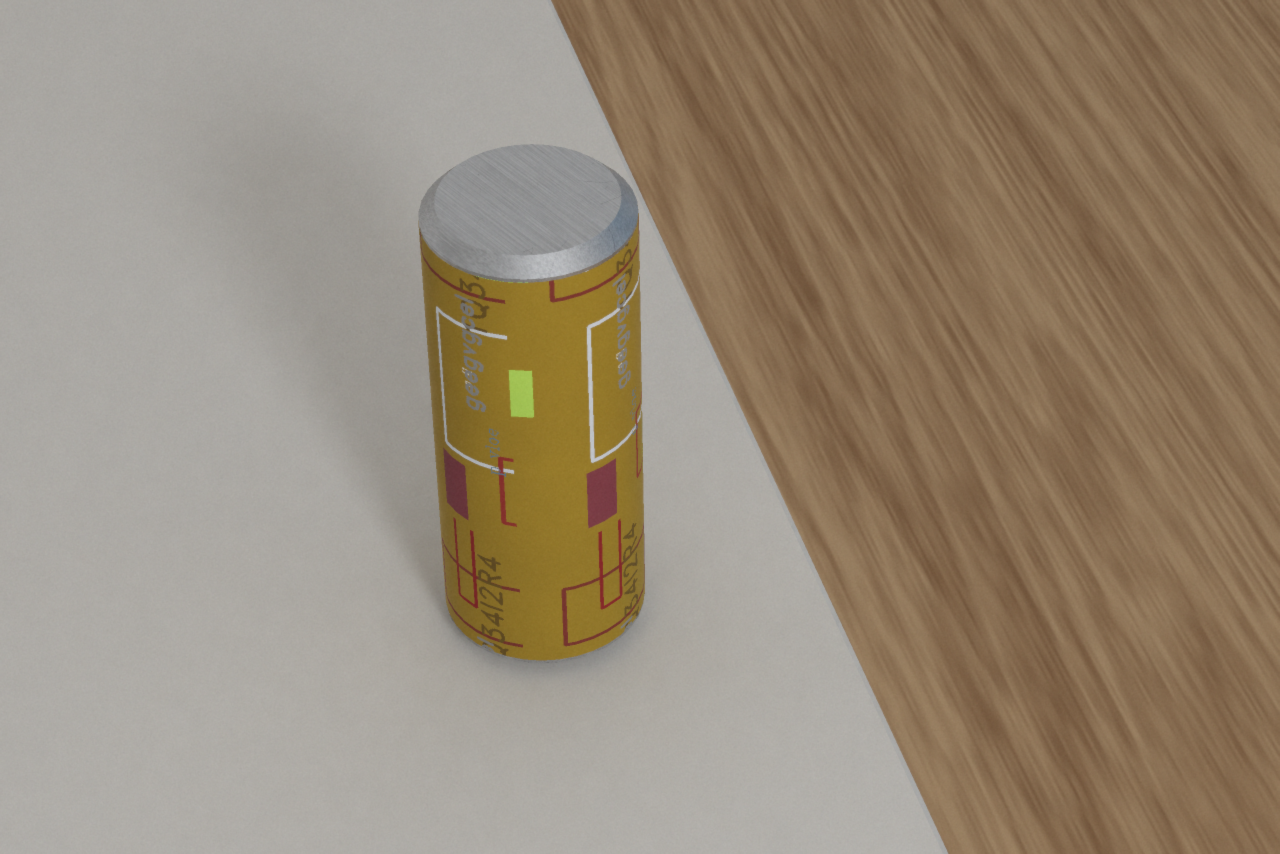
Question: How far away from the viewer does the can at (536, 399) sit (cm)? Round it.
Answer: The camera is 77cm from the can at (536, 399).

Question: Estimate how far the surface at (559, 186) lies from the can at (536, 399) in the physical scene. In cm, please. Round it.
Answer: It comes to 5cm.

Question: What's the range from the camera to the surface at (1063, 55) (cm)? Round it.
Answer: Looks like 217cm.

